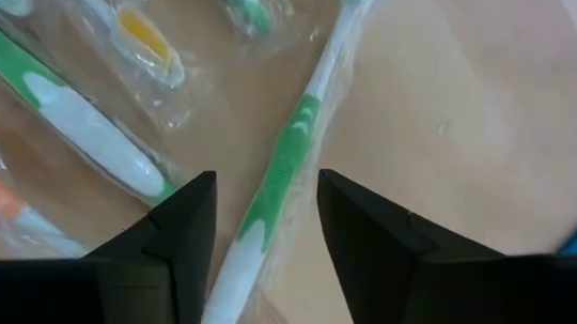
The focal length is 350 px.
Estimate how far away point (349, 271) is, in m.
0.084
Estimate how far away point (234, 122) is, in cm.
13.1
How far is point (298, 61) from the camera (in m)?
0.131
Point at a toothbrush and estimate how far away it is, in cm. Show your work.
Location: (59, 104)
Edges: (20, 94), (44, 66)
Apparent size = √((44 - 20)² + (94 - 66)²) = 37 px
Actual size ≈ 1.3 cm
Depth = focal length · actual size / apparent size = 350 · 1.3 / 37 = 12.3 cm
